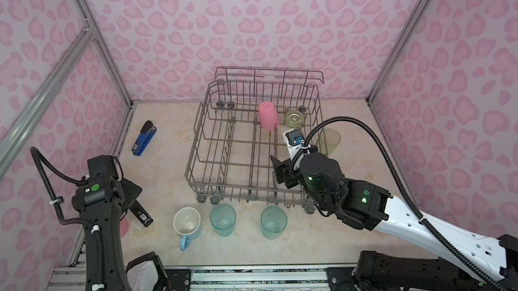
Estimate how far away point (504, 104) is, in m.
0.66
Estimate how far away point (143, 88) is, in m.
1.20
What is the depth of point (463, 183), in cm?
78.3
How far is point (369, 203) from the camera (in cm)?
47.4
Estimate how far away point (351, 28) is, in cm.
99.0
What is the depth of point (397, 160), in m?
1.06
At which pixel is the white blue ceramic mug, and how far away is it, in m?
(186, 222), 0.850 m
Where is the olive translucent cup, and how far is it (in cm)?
(332, 136), 98.4 cm
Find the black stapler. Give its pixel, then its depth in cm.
(143, 216), 84.3 cm
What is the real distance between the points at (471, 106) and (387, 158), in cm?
48.0
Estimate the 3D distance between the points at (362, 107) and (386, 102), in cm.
10.1
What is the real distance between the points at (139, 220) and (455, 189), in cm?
104.0
